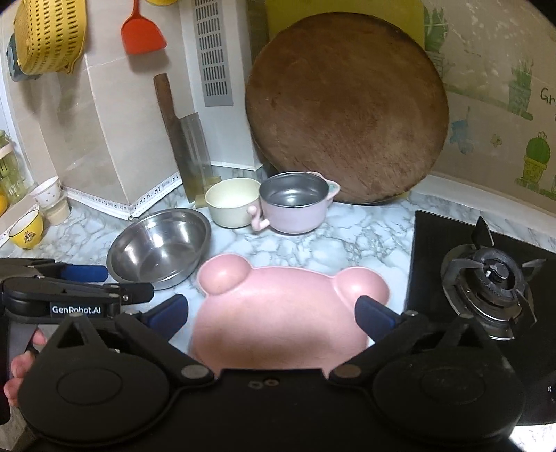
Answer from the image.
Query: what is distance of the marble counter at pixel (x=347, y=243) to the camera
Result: Approximately 44.0cm
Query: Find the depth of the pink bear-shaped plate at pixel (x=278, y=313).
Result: Approximately 31.0cm
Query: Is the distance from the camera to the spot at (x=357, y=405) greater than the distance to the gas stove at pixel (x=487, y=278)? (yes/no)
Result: No
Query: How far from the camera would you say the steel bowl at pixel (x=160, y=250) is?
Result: Approximately 45.9cm
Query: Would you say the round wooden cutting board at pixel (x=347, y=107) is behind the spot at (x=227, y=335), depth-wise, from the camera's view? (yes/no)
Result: Yes
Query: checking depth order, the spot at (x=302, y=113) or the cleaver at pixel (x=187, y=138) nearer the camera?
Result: The spot at (x=302, y=113)
